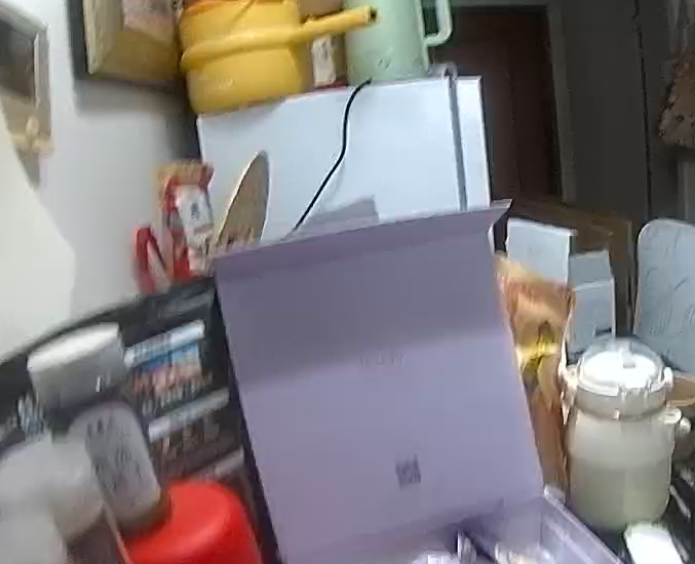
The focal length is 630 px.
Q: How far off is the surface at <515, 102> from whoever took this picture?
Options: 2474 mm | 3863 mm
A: 3863 mm
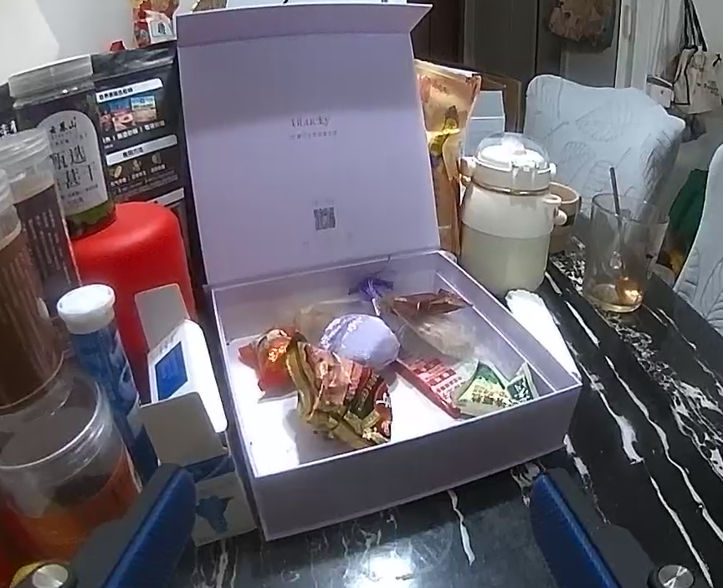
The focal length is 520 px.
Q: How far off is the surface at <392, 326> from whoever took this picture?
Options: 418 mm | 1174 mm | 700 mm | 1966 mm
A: 418 mm
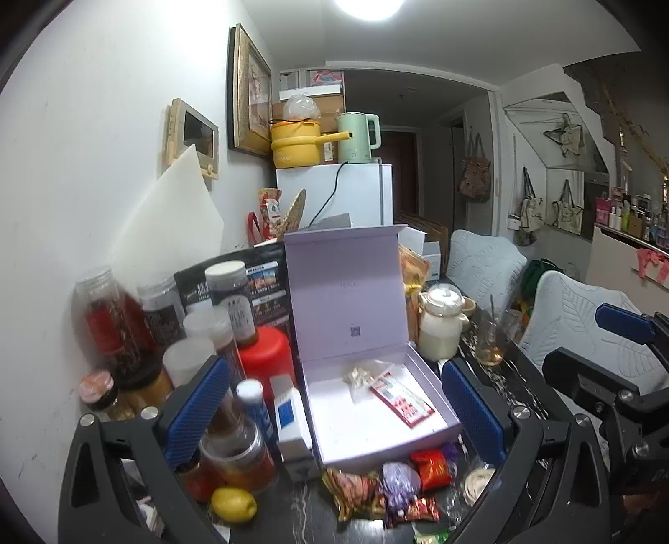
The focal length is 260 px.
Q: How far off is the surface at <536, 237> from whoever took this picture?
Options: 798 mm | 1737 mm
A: 1737 mm
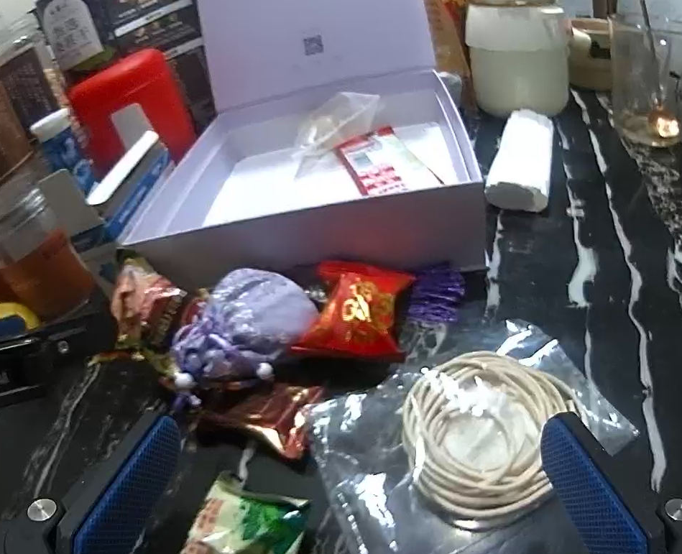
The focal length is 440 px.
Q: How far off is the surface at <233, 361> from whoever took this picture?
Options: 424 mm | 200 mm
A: 200 mm
